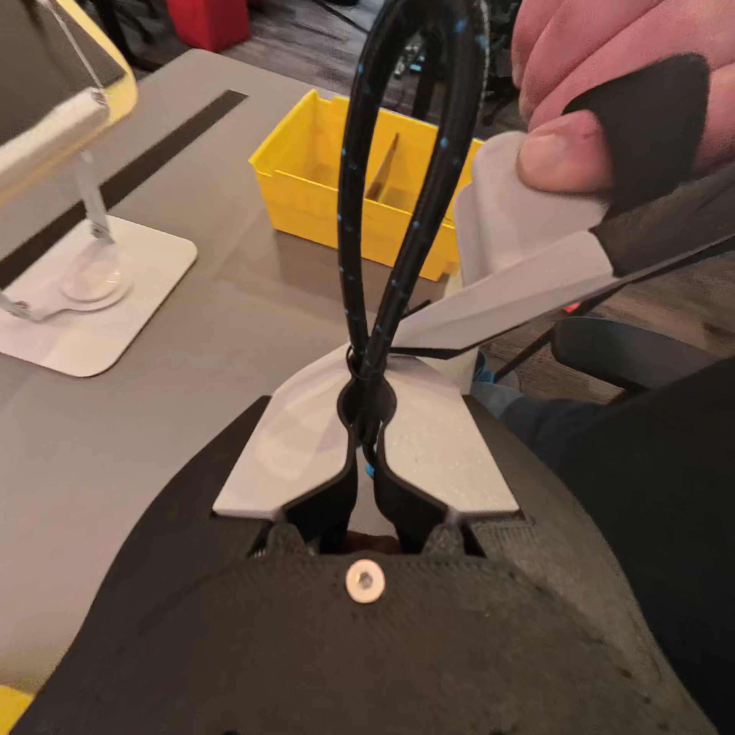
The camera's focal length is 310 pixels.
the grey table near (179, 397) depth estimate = 13.6 in
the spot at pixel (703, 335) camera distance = 59.0 in
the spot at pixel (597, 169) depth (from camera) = 3.3 in
